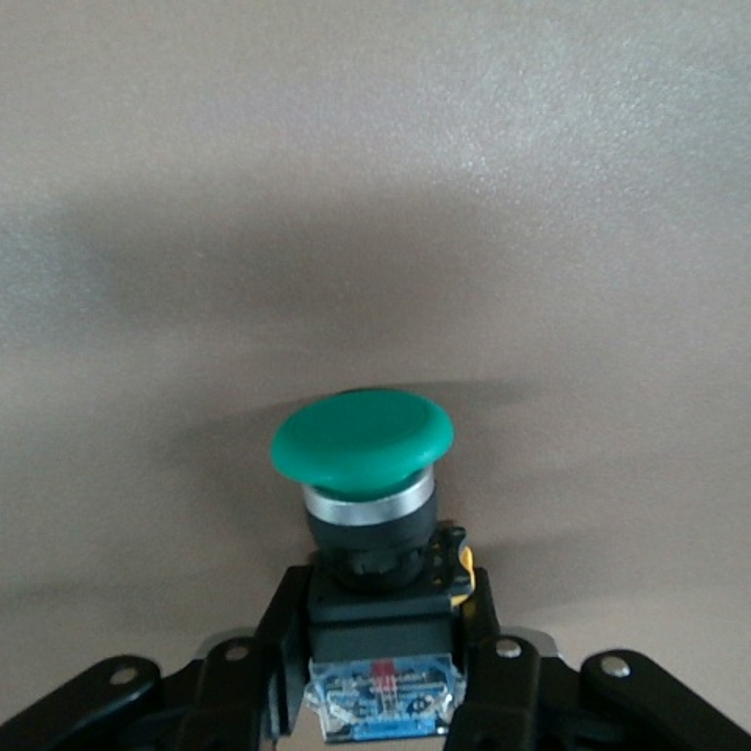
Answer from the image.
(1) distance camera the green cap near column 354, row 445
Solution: The camera is 125 mm from the green cap near column 354, row 445.
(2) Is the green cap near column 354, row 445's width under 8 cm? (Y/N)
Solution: Y
